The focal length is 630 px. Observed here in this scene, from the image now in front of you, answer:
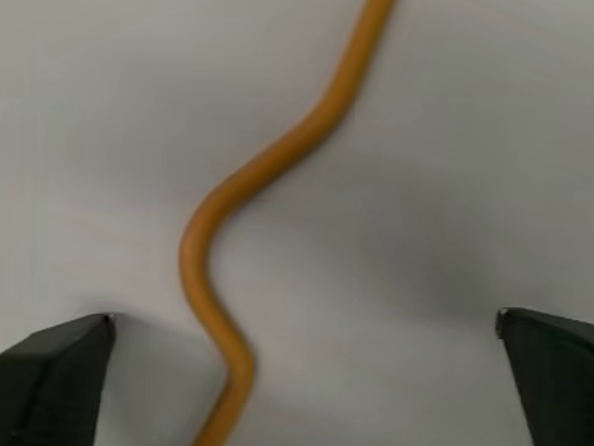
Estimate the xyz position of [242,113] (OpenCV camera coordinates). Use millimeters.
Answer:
(-9, -17, 102)

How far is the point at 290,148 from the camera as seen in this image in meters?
0.101

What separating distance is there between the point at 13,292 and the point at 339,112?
60 mm

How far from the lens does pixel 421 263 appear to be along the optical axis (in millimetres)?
105

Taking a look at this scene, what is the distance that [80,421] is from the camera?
79 millimetres

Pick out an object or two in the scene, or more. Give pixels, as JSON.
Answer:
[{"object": "hanger wire", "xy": [212, 312]}]

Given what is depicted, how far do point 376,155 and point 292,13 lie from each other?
2.6 centimetres

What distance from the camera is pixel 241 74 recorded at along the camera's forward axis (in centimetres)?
10.2

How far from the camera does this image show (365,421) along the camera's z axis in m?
0.103

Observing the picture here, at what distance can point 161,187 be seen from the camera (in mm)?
101

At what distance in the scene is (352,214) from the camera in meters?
0.103

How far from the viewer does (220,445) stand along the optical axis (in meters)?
0.099

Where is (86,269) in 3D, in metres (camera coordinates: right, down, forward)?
(-0.034, 0.008, 0.100)

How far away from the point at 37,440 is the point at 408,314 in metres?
0.062
